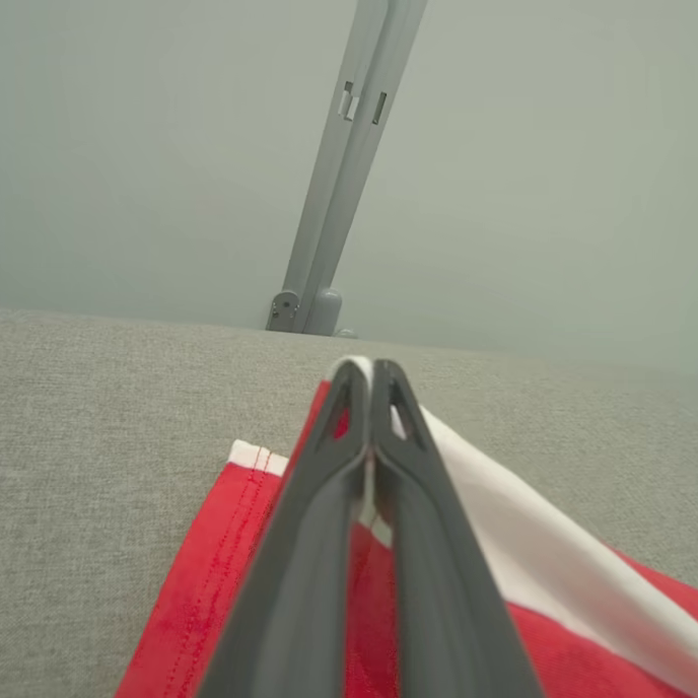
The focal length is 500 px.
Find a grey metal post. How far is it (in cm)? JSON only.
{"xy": [339, 172], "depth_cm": 59.9}
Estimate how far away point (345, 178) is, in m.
0.605
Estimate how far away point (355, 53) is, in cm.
52.0
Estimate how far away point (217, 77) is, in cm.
49.0
